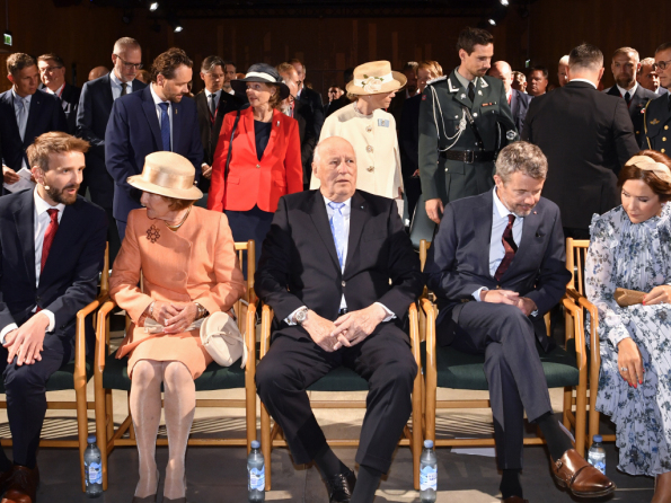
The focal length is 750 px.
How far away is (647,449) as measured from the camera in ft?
9.35

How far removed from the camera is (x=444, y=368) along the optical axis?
2.93 metres

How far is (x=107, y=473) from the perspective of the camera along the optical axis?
121 inches

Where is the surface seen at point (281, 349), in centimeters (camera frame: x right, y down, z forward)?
(-21, 38, 292)

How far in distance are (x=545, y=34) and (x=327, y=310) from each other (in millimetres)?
11925

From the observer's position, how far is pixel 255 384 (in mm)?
2874

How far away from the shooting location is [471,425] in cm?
366

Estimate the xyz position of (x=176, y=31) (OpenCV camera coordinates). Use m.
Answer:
(-3.30, -4.58, 15.59)

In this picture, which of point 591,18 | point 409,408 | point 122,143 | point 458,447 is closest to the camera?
point 409,408

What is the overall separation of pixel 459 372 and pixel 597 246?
0.82 metres

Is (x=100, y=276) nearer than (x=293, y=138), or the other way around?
(x=100, y=276)

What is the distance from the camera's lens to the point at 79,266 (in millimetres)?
3161

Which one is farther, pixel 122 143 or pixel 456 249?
pixel 122 143

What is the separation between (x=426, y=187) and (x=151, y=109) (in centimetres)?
157

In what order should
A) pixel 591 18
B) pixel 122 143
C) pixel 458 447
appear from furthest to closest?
pixel 591 18
pixel 122 143
pixel 458 447

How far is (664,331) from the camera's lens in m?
2.91

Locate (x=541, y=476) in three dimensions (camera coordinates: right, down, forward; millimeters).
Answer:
(842, 918, 3075)

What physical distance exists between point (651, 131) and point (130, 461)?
10.6 ft

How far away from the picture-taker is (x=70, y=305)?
3.04m

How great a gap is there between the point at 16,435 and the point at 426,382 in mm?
1567

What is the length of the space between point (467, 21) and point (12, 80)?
12319mm

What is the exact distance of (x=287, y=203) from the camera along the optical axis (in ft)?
10.6

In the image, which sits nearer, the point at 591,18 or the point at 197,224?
the point at 197,224
